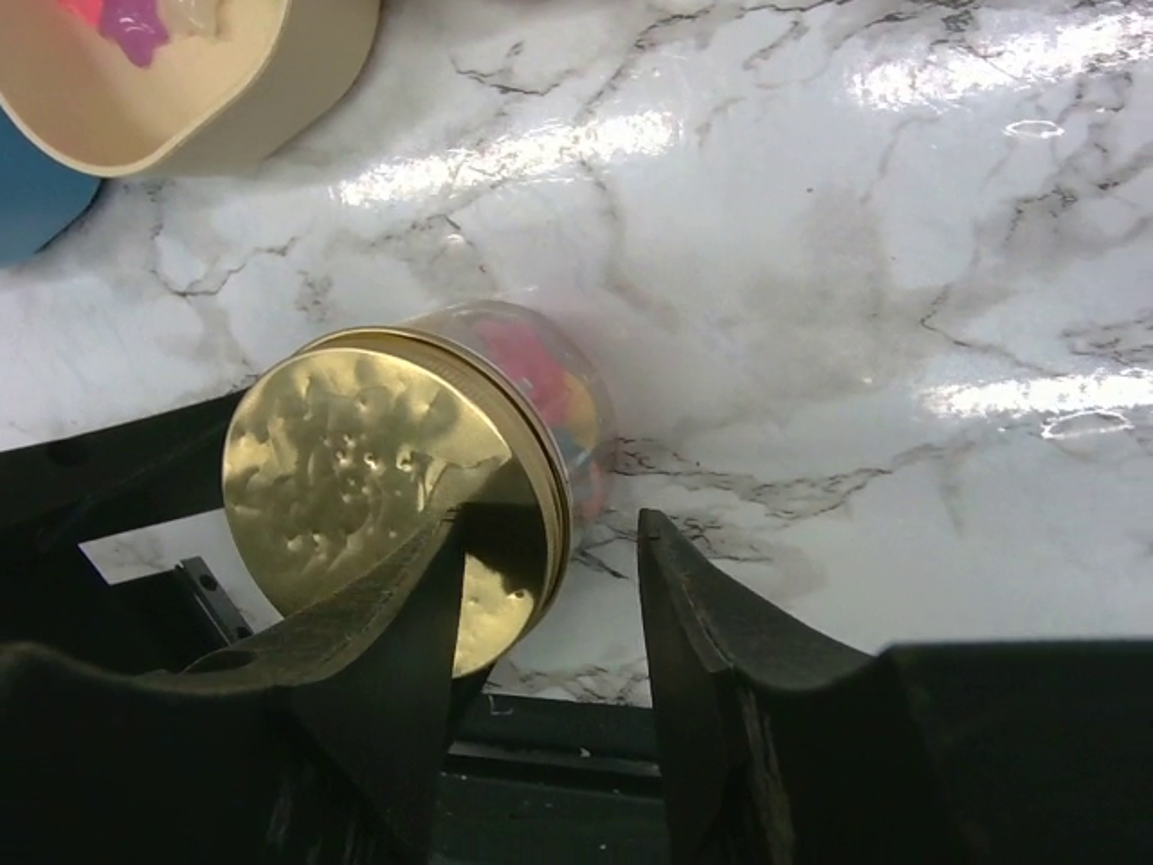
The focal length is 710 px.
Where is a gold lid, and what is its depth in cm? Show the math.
Position in the image: (366, 437)
Endpoints: (227, 433), (565, 553)
Apparent size = sqrt((565 - 227)^2 + (553 - 433)^2) = 359 px
Real size: about 8.1 cm
Distance = focal length * real size / apparent size = 710 * 8.1 / 359 = 16.0 cm
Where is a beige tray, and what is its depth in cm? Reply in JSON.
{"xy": [262, 63], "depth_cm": 15.7}
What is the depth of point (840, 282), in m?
0.178
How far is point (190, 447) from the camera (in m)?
0.177
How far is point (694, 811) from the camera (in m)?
0.078
